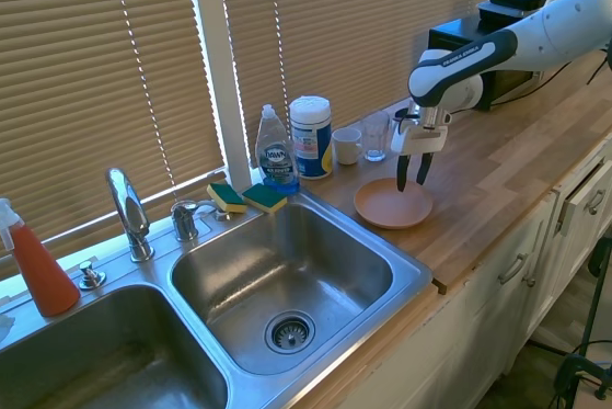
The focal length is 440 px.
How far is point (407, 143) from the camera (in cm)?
103.4
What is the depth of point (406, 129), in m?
1.018
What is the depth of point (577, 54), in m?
0.766
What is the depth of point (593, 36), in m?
0.727
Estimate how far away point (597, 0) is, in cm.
70.3
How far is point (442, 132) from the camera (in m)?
1.142
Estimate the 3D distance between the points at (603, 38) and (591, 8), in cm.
6.0
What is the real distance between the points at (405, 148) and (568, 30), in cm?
42.6
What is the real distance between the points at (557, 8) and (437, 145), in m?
0.469
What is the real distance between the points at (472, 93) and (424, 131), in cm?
16.1
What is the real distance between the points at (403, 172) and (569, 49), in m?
0.463
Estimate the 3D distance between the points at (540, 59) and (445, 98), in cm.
20.2
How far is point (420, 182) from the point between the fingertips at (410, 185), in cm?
4.2
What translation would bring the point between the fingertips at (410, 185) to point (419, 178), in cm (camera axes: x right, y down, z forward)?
3.0, -1.8, 2.7
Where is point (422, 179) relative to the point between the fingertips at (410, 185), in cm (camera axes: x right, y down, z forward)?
3.5, -1.5, 2.2
